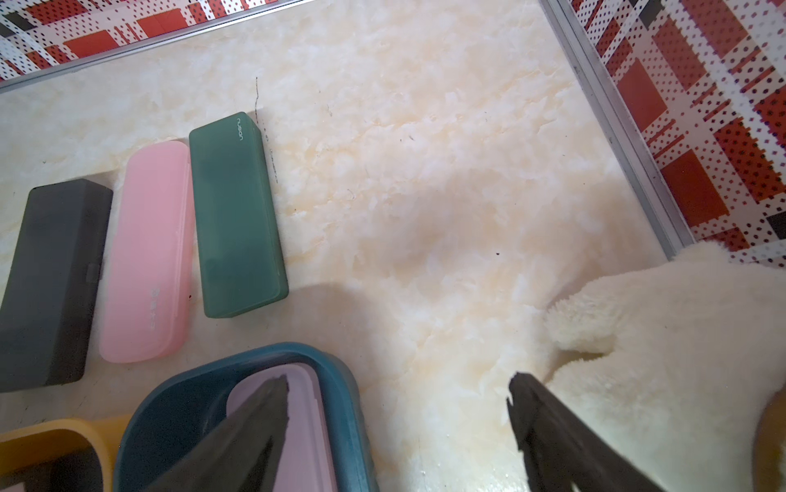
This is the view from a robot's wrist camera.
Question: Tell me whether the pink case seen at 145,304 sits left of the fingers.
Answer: yes

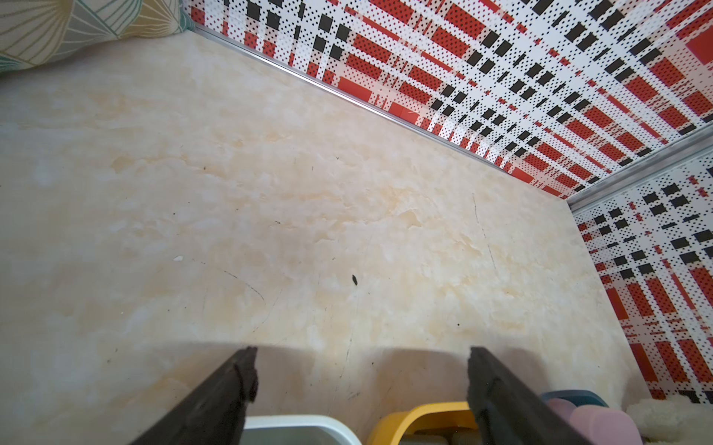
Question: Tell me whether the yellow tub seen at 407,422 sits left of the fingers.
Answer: no

